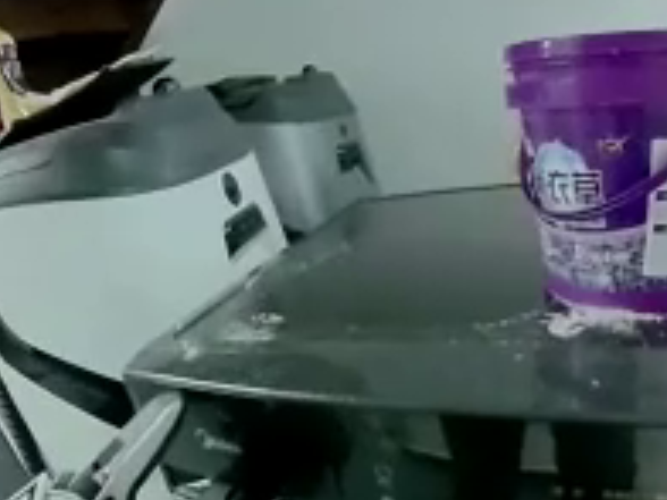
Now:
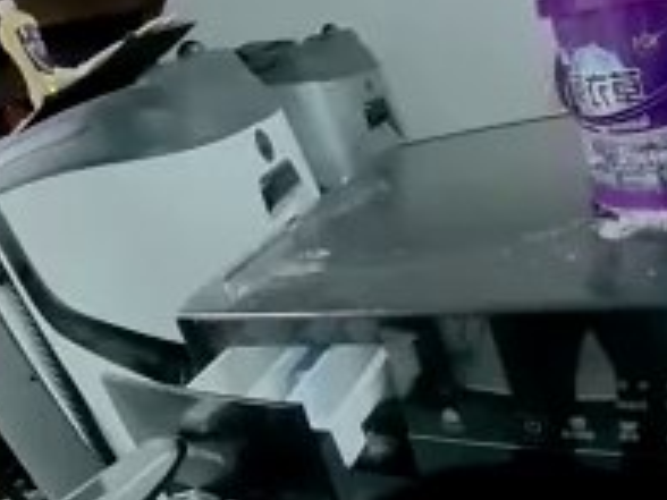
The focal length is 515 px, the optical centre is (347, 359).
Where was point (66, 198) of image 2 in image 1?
[26, 231]
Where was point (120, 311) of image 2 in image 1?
[70, 347]
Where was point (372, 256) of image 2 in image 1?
[325, 330]
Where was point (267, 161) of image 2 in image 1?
[233, 205]
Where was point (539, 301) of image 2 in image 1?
[483, 404]
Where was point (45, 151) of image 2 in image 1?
[10, 179]
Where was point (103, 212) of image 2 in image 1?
[62, 248]
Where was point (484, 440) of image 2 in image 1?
out of view
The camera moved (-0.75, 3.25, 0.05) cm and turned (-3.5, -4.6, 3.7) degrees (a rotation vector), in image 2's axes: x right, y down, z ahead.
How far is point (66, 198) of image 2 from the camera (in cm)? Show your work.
Match in image 1: (26, 231)
Lens distortion: too large to triangulate
Depth by eye ≈ 57.8 cm
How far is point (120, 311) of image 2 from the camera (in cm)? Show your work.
Match in image 1: (70, 347)
Lens distortion: too large to triangulate
Depth by eye ≈ 65.3 cm
